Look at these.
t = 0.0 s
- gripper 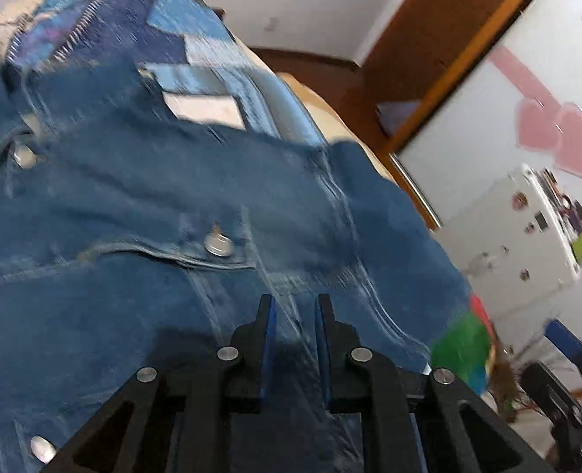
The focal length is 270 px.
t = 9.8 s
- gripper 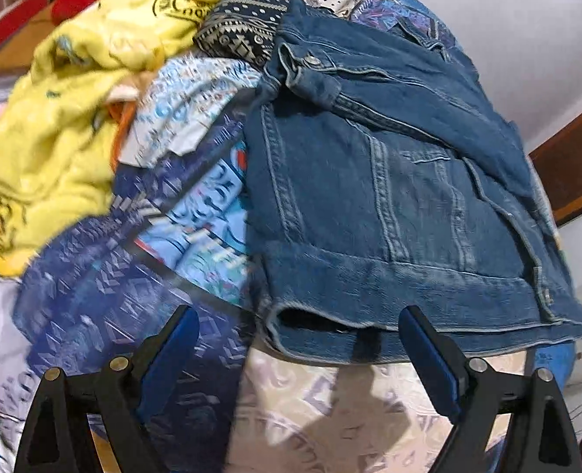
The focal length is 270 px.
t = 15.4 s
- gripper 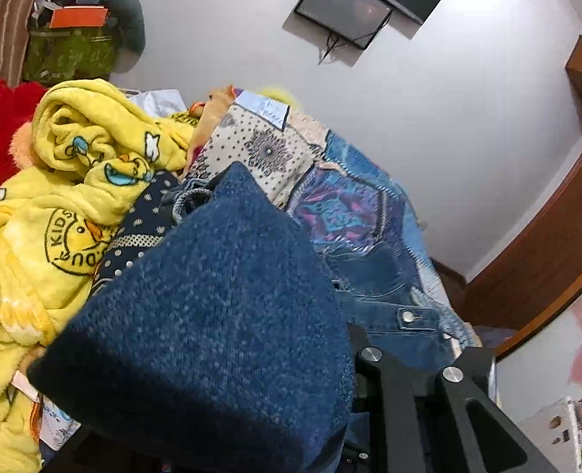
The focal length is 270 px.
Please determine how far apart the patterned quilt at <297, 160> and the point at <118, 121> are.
0.37 m.
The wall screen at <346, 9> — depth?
0.89 m.
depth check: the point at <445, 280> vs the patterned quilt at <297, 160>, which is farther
The point at <445, 280>.
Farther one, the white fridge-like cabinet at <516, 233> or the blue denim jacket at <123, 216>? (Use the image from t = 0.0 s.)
The white fridge-like cabinet.
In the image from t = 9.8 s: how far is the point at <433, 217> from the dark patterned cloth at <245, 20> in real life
0.30 m.
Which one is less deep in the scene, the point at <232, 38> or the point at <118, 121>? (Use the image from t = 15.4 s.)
The point at <118, 121>.
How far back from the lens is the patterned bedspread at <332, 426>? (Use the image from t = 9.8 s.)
0.11 m.
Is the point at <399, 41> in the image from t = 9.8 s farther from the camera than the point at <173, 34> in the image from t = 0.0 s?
No.
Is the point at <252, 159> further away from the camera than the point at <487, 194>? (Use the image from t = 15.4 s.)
No.
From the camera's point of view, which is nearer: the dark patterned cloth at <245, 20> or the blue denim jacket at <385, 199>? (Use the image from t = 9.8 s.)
The blue denim jacket.
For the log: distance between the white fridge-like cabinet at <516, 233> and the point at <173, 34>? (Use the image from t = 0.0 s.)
1.16 m.
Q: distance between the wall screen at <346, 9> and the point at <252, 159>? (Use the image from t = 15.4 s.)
1.04 m.
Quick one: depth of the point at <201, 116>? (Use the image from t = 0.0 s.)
0.22 m.
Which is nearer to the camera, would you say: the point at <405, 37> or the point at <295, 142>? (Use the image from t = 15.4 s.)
The point at <295, 142>.
